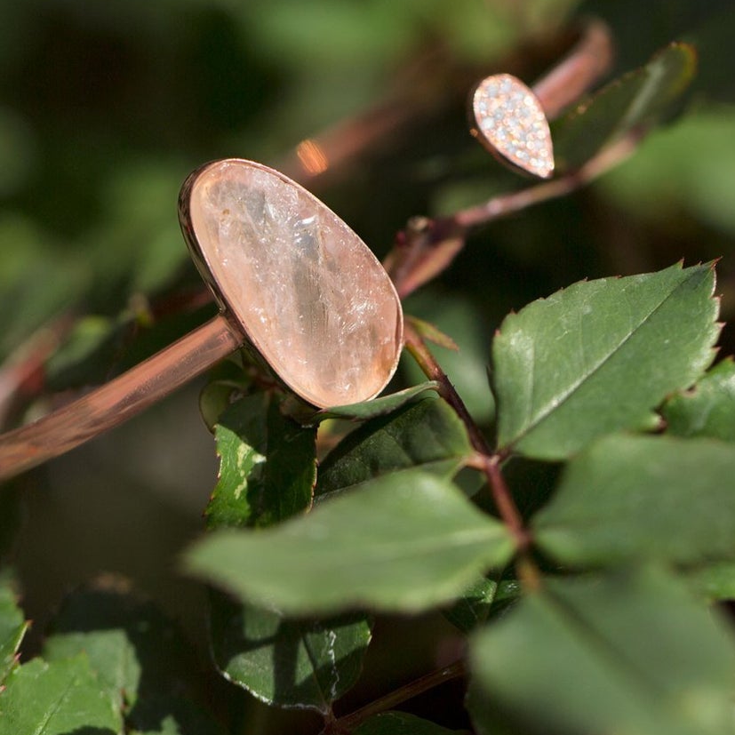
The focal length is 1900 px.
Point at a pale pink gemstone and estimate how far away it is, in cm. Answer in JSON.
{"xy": [295, 282], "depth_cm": 14.0}
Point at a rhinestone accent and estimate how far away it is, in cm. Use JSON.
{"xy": [513, 125], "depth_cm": 15.7}
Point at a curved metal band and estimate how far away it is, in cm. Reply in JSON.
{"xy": [175, 359], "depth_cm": 14.4}
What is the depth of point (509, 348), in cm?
14.1
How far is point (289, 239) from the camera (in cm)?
14.1
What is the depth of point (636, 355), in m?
0.139
